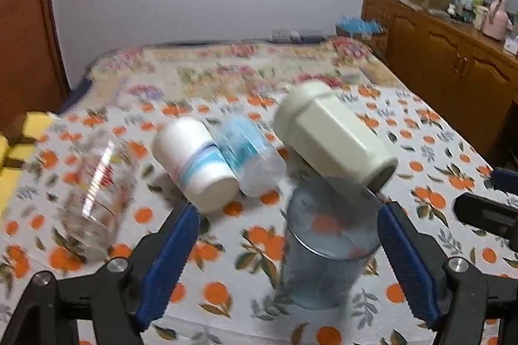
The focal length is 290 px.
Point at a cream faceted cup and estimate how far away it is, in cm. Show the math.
Location: (334, 140)
Endpoints: (286, 96), (380, 188)
Span in pixels = √((380 − 286)² + (188 − 96)²) = 132 px
Physical span ≈ 14.6 cm
Distance = focal length × physical span ÷ span in pixels = 290 × 14.6 ÷ 132 = 32.1 cm
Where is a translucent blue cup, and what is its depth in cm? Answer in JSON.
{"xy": [327, 243], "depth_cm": 15.8}
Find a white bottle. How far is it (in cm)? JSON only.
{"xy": [196, 162], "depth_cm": 26.5}
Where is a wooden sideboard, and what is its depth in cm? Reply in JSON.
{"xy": [457, 56], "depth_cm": 142.8}
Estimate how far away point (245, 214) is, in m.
0.289
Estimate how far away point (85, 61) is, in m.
1.887
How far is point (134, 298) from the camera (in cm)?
6.2
